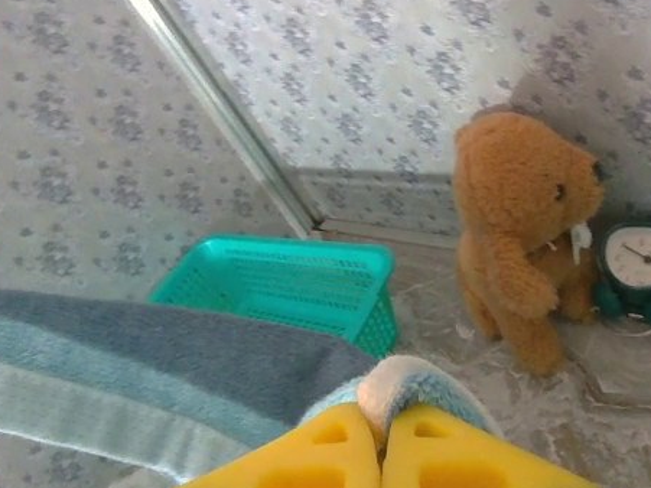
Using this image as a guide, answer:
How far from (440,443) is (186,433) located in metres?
0.100

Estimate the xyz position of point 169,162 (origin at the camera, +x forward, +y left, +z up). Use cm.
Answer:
(77.6, 20.9, 11.1)

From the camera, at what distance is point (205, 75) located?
770mm

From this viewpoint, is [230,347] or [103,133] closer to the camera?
[230,347]

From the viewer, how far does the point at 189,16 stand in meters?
0.716

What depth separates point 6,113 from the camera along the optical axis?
64.0 centimetres

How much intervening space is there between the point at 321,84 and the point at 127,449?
56.2 cm

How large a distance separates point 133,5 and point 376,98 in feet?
1.107

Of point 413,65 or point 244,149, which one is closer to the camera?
point 413,65

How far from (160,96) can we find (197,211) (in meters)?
0.164

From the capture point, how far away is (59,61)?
0.669 meters

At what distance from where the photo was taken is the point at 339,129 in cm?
70.8

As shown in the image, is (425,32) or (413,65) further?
(413,65)

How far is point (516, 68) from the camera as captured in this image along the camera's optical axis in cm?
47.9

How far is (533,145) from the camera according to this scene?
1.386 ft

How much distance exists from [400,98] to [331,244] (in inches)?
7.03

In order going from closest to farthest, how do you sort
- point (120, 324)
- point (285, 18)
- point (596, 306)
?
point (120, 324)
point (596, 306)
point (285, 18)

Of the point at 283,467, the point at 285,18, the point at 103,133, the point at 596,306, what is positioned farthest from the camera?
the point at 103,133

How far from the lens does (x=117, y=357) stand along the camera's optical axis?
0.156 metres

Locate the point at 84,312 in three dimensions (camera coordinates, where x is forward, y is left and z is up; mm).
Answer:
(158, 65, -18)

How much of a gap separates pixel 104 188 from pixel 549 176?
1.769ft

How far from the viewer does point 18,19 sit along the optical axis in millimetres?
635

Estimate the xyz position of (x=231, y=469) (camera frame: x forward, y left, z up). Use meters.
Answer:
(0.073, 0.012, -0.028)
